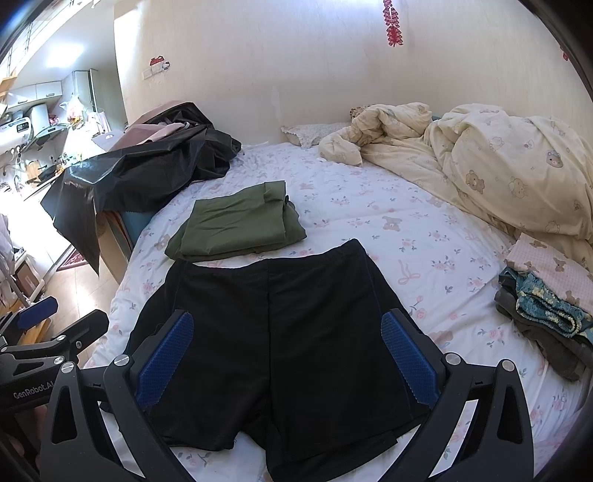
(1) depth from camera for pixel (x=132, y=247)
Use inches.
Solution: 21.5 inches
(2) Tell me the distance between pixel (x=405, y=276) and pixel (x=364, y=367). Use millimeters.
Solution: 199 millimeters
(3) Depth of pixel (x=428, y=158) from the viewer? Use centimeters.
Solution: 69.9 centimeters
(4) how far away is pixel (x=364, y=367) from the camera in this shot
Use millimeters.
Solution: 258 millimeters
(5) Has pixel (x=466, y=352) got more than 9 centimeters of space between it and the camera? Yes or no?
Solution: yes
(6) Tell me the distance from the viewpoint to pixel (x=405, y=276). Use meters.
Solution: 0.379 meters
